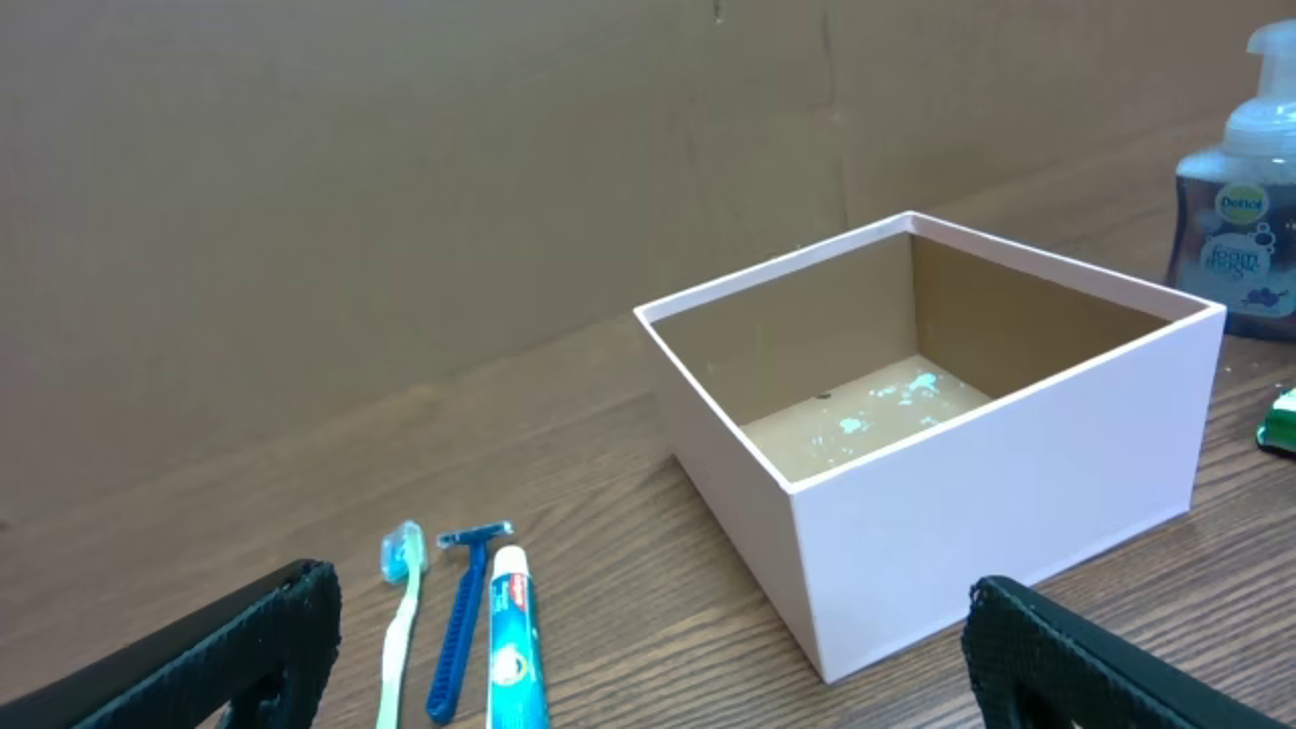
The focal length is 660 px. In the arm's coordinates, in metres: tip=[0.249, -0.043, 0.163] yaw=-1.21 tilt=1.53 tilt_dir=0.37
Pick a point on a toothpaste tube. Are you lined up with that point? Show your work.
Toothpaste tube: pixel (515, 604)
Where the gripper would land, going straight down: below the image
Offset right in the image ≈ -0.103 m
Offset up in the image ≈ 0.152 m
Image right, in the arm's axes = (cos(yaw), sin(yaw)) = (cos(-1.21), sin(-1.21)) = (0.353, -0.936)
Image up, in the arm's axes = (-sin(yaw), cos(yaw)) = (0.936, 0.353)
Move = offset right × image right + offset up × image up = -0.103 × (0.353, -0.936) + 0.152 × (0.936, 0.353) = (0.106, 0.150) m
New position = tip + move = (0.249, -0.043) + (0.106, 0.150) = (0.355, 0.107) m
Distance to move = √(0.106² + 0.150²) = 0.184 m
Lined up (within 0.02 m)? 0.184 ≥ 0.02, so no
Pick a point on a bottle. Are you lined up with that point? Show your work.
Bottle: pixel (1236, 235)
Where the gripper would land, going straight down: below the image
Offset right in the image ≈ 0.314 m
Offset up in the image ≈ 0.293 m
Image right, in the arm's axes = (cos(yaw), sin(yaw)) = (cos(-1.21), sin(-1.21)) = (0.353, -0.936)
Image up, in the arm's axes = (-sin(yaw), cos(yaw)) = (0.936, 0.353)
Move = offset right × image right + offset up × image up = 0.314 × (0.353, -0.936) + 0.293 × (0.936, 0.353) = (0.385, -0.190) m
New position = tip + move = (0.249, -0.043) + (0.385, -0.190) = (0.634, -0.233) m
Distance to move = √(0.385² + (-0.190)²) = 0.429 m
Lined up (within 0.02 m)? 0.429 ≥ 0.02, so no
